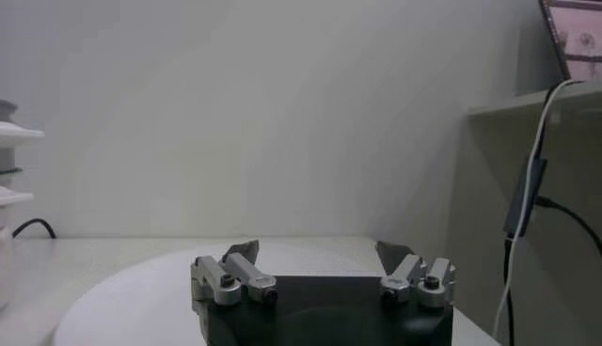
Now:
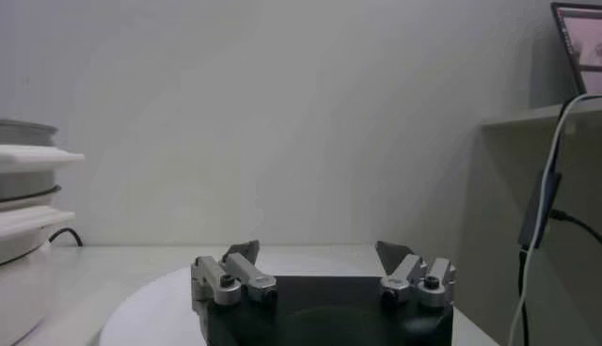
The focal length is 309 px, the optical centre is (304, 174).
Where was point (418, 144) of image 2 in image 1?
[404, 133]
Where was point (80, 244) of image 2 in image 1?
[53, 236]
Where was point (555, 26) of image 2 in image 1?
[541, 15]
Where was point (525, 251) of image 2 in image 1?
[510, 239]
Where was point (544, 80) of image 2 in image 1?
[530, 70]
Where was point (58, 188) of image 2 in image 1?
[19, 170]
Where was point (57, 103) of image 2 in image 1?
[26, 87]
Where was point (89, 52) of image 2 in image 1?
[61, 33]
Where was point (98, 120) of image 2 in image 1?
[71, 106]
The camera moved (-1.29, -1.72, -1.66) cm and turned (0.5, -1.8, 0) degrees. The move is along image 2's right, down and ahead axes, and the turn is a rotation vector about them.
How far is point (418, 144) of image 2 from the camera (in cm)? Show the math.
In image 1: (404, 133)
Lens distortion: small
With the camera's turn undone = (404, 133) rotated by (-0.5, 1.8, 0) degrees = (415, 135)
Shift in y = 135 - 144 = -9 px, too small to triangulate
Depth ≈ 68.4 cm
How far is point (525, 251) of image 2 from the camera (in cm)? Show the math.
In image 1: (510, 239)
Lens distortion: small
With the camera's turn undone = (510, 239) rotated by (-0.5, 1.8, 0) degrees = (525, 243)
Shift in y = 243 - 251 = -8 px, too small to triangulate
Depth ≈ 47.6 cm
